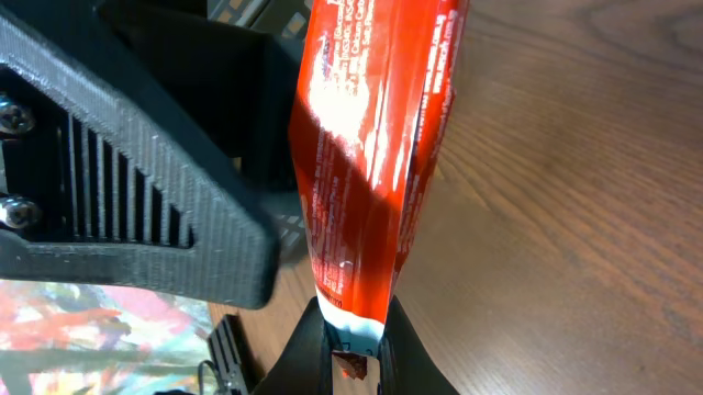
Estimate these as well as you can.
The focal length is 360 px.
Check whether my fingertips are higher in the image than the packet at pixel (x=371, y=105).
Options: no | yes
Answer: no
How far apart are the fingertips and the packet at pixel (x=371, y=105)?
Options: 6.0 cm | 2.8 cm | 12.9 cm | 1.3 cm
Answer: 6.0 cm
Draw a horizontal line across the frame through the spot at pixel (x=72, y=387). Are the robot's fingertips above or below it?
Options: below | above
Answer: above
